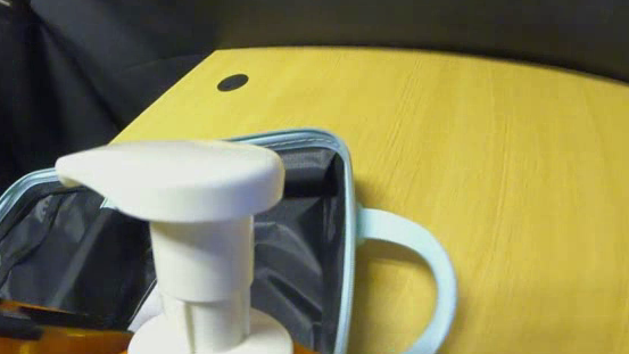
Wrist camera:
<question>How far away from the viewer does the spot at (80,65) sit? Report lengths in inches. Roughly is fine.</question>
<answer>Its depth is about 30 in.</answer>
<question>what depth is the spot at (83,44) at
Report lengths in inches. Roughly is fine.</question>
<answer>The depth is 29 in.</answer>
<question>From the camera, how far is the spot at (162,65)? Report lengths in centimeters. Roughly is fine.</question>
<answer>Estimated at 75 cm.</answer>
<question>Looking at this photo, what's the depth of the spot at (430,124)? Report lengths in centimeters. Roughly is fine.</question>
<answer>Close to 45 cm.</answer>
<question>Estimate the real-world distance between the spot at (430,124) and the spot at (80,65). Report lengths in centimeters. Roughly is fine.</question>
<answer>Roughly 86 cm.</answer>
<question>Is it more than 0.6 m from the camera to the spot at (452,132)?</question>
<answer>No</answer>
